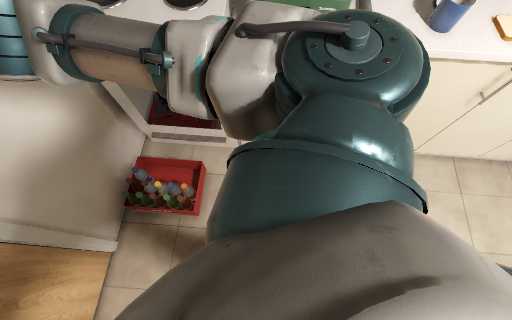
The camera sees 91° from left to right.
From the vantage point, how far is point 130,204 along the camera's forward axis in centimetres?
142.0

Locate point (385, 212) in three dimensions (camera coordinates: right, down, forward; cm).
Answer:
(5.3, 2.1, 10.3)

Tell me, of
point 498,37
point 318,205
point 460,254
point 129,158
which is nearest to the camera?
point 460,254

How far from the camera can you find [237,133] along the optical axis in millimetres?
230

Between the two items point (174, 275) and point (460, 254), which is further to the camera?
point (174, 275)

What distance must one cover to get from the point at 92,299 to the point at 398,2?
1.803 m

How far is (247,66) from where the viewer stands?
170 millimetres

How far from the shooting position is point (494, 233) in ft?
4.700

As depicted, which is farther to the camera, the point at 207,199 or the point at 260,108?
the point at 207,199

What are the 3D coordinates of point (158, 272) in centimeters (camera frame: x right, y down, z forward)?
(-52.0, 60.0, 135.5)

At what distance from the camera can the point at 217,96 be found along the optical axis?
18.5 cm

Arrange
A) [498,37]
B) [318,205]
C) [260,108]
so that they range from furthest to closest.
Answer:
[498,37]
[260,108]
[318,205]

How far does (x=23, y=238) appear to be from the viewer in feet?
2.769

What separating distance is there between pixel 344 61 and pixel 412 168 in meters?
0.074

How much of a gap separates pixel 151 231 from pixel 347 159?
1520mm

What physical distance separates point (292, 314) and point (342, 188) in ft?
0.187

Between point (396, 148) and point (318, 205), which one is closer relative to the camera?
point (318, 205)

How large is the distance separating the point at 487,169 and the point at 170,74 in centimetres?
204.6

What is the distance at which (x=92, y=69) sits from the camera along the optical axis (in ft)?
0.771

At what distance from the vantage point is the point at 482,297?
0.230 ft

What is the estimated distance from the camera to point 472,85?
36.74 inches

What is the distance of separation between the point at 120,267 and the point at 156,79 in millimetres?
1467

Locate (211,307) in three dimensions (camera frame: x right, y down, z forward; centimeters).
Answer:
(-1.5, 4.9, 8.5)
